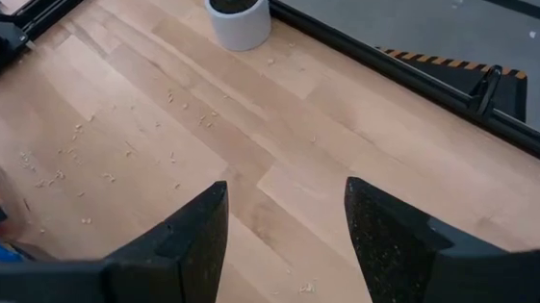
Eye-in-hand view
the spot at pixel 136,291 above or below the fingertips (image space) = below
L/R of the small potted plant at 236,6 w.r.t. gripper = left
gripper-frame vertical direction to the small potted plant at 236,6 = up
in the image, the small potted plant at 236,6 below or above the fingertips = above
